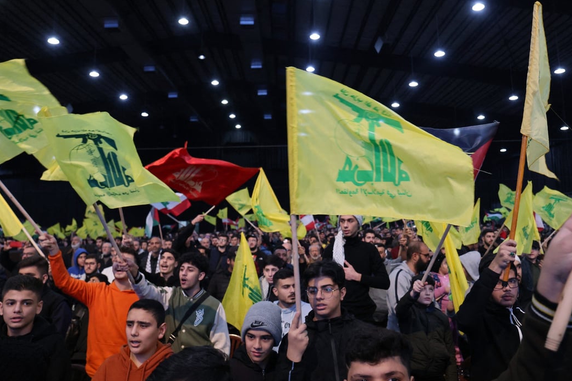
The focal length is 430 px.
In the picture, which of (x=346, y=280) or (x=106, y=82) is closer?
(x=346, y=280)

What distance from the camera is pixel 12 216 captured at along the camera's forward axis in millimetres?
4954

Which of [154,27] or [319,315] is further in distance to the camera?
[154,27]

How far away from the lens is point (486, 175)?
2416 centimetres

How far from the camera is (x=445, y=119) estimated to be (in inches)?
757

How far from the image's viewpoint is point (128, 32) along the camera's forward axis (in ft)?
37.4

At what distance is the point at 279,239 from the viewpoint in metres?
16.4

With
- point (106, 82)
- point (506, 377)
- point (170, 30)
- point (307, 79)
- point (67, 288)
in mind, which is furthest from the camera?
point (106, 82)

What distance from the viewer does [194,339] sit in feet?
10.8

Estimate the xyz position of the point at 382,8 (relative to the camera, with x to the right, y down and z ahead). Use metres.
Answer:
(2.37, -4.47, 10.67)

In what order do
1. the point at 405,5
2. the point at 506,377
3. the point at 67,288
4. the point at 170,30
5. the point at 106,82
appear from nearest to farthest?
1. the point at 506,377
2. the point at 67,288
3. the point at 405,5
4. the point at 170,30
5. the point at 106,82

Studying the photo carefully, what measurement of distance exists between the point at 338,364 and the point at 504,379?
1279 mm

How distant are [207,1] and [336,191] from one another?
9.99 meters

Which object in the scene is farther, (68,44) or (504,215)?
(504,215)

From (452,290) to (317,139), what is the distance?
2.10 meters

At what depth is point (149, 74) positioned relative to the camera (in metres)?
14.5

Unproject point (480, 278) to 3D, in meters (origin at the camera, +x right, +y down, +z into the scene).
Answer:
(1.07, 0.48, 2.36)

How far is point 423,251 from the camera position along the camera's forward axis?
438 centimetres

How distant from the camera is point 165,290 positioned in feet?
12.1

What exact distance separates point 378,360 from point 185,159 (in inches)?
156

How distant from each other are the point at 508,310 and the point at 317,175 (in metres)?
1.44

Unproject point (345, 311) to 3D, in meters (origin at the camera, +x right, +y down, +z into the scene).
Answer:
(0.38, 0.78, 2.77)

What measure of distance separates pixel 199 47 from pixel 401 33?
5.85m
